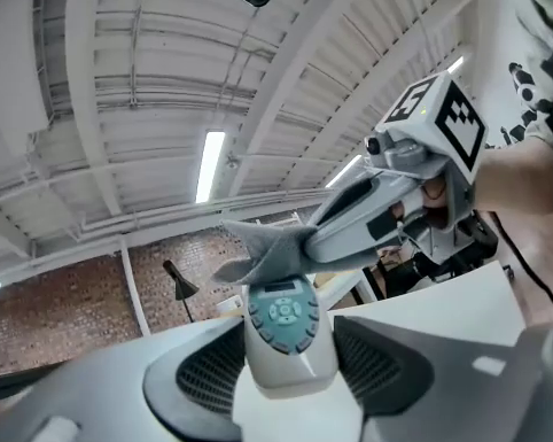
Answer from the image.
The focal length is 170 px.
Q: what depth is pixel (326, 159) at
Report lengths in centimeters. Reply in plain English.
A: Around 412 centimetres.
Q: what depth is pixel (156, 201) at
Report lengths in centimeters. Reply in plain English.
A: Around 265 centimetres.
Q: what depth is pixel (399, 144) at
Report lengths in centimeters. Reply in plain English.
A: Around 12 centimetres.
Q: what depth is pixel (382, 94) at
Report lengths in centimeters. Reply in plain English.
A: Around 269 centimetres.
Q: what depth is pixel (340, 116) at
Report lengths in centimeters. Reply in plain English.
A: Around 283 centimetres.
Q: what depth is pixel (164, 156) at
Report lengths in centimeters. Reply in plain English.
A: Around 207 centimetres.
